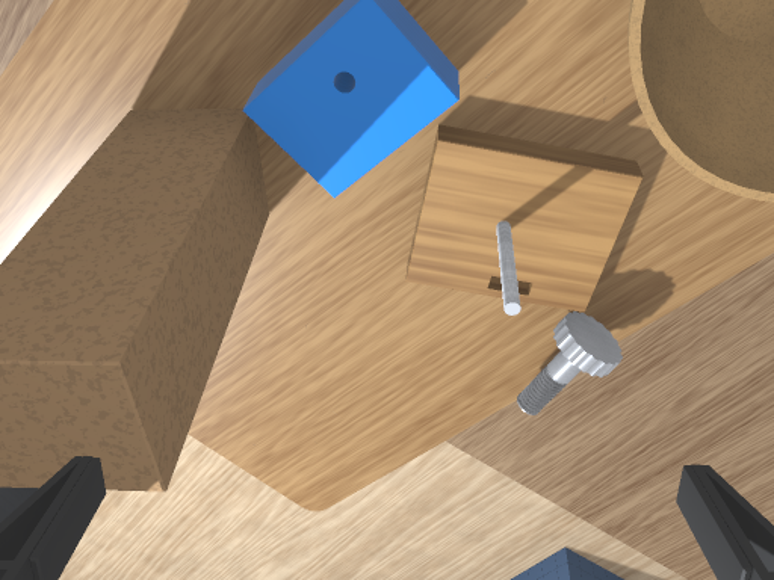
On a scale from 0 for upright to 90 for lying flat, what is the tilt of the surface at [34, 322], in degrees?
0 deg

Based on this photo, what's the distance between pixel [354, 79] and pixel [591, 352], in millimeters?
188 millimetres

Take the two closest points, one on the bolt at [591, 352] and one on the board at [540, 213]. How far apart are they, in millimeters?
7 millimetres

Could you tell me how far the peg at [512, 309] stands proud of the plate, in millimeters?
65 millimetres

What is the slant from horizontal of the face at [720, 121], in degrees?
62 deg

